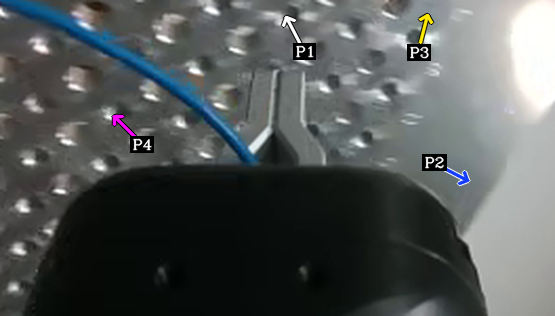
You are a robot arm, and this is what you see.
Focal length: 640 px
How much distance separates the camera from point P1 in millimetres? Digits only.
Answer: 178
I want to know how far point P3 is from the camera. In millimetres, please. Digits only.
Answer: 185
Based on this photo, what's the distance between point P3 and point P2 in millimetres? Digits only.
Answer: 77
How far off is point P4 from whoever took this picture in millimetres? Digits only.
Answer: 191
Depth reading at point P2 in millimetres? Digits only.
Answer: 237
